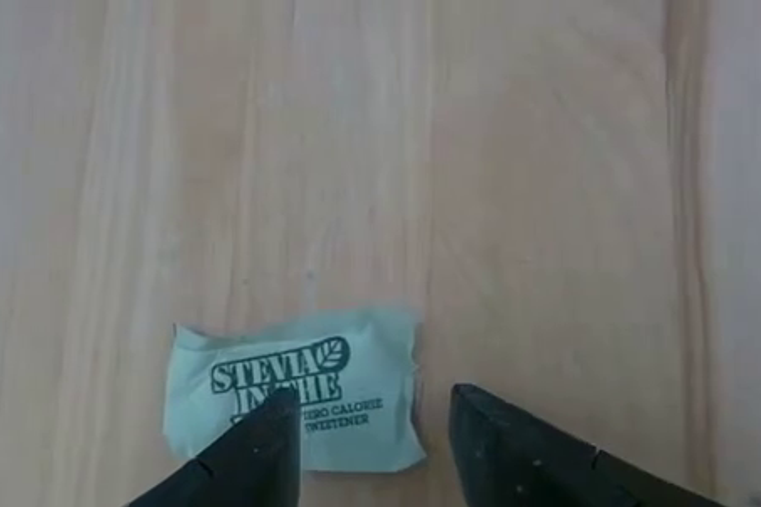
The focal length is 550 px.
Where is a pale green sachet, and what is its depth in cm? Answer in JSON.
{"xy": [335, 355], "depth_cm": 11.2}
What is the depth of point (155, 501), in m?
0.063
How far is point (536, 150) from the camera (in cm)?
10.9
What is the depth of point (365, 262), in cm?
11.5
